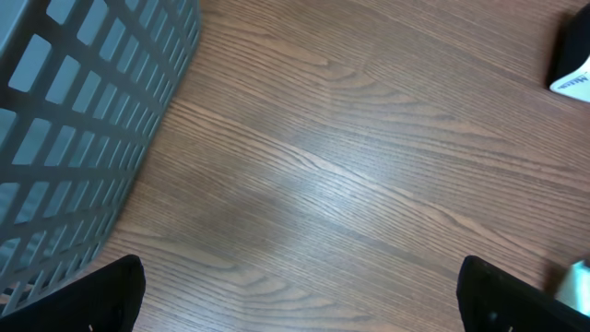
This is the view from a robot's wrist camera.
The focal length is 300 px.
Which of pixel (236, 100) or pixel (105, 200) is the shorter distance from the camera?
pixel (105, 200)
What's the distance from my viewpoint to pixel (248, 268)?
36.4cm
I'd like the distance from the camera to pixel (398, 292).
37.8cm
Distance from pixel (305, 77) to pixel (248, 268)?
24.8cm
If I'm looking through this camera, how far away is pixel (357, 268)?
37.5cm
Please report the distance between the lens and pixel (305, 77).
38.1cm
